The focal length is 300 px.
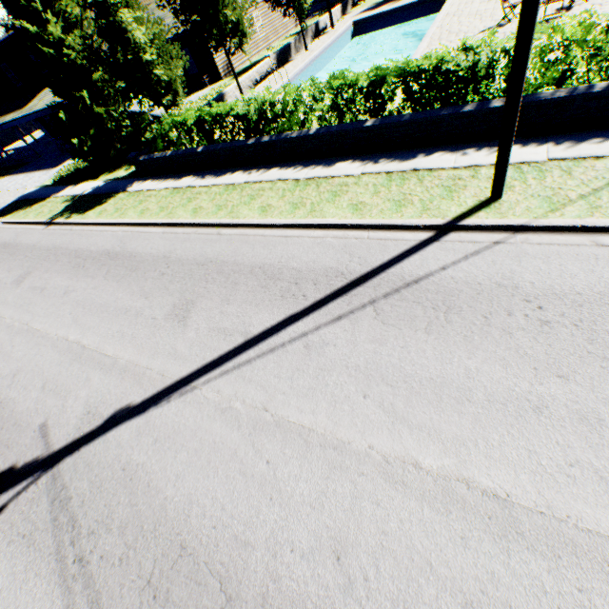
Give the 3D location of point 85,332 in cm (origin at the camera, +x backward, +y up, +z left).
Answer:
(-728, -67, 524)

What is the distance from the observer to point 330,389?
4.48 metres

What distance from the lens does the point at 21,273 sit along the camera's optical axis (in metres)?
10.8

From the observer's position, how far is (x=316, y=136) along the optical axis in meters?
9.21

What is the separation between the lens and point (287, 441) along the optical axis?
13.7ft

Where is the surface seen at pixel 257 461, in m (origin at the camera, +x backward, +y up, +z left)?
(-4.12, -2.13, 0.64)

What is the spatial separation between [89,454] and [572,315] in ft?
24.9

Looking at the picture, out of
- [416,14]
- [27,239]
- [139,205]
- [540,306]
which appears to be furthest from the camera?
[416,14]

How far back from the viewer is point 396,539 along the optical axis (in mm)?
3182

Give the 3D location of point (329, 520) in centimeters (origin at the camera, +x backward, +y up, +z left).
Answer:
(-345, -245, -29)

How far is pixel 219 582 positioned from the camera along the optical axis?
338cm

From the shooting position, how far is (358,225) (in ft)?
22.2

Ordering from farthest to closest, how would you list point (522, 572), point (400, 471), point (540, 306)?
point (540, 306), point (400, 471), point (522, 572)

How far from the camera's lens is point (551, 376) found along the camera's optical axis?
12.3 ft

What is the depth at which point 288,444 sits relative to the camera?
4141 mm

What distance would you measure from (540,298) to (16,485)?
878 centimetres

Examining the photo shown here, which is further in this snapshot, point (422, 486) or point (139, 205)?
point (139, 205)

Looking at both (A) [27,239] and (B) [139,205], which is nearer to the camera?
(B) [139,205]

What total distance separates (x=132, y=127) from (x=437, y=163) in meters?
17.6

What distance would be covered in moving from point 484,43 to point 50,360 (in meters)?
12.2

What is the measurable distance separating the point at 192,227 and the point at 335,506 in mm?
8263

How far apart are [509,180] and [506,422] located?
16.5 feet

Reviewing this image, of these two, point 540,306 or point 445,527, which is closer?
point 445,527
